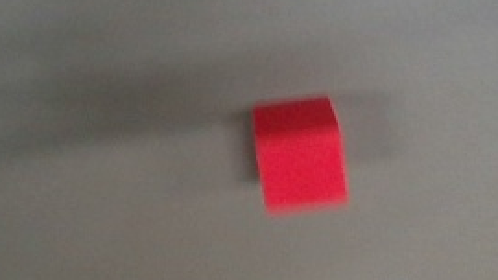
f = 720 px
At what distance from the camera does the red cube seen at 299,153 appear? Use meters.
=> 0.298
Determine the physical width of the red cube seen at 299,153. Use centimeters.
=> 3.7
